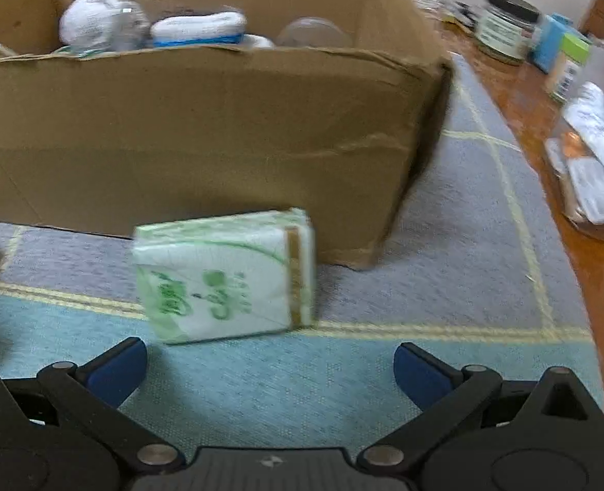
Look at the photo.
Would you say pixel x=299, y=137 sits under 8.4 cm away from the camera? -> no
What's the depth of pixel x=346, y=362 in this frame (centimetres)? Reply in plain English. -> That's 15.0 cm.
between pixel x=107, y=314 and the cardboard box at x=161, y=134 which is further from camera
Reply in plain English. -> Pixel x=107, y=314 lies farther out.
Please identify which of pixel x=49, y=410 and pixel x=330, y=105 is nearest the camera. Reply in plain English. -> Pixel x=49, y=410 sits closer.
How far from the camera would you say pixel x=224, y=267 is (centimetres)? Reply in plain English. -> About 13.0 cm.
